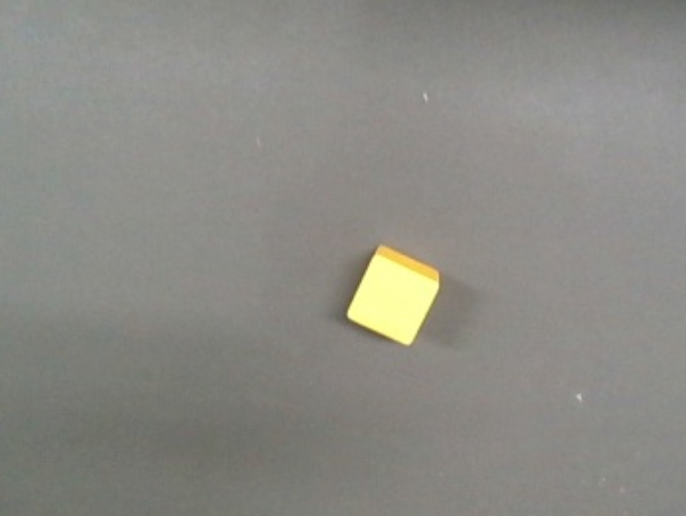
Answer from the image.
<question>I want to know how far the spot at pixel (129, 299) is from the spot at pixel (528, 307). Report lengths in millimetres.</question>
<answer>Approx. 307 mm</answer>
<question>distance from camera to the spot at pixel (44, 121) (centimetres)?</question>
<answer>Approx. 59.7 cm</answer>
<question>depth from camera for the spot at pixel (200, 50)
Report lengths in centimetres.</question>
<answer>Approx. 57.7 cm</answer>
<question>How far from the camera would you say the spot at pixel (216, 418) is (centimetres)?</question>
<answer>Approx. 61.4 cm</answer>
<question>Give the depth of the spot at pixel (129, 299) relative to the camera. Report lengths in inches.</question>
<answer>Approx. 24.0 in</answer>
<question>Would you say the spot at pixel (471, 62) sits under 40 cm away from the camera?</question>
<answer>No</answer>
